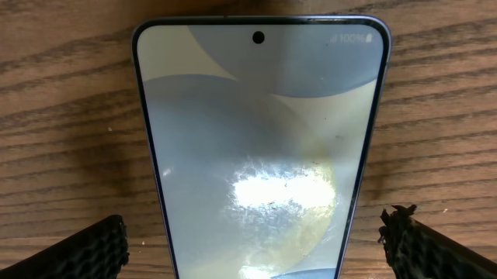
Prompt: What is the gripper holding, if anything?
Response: Nothing

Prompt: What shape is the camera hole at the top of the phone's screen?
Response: Round

Prompt: What would it take, sideways and vertically, for the arm to point at the phone at column 260, row 156? (in centimeters)
Response: 0.5 cm right, 2.8 cm up.

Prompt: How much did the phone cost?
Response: Can't tell from the photo

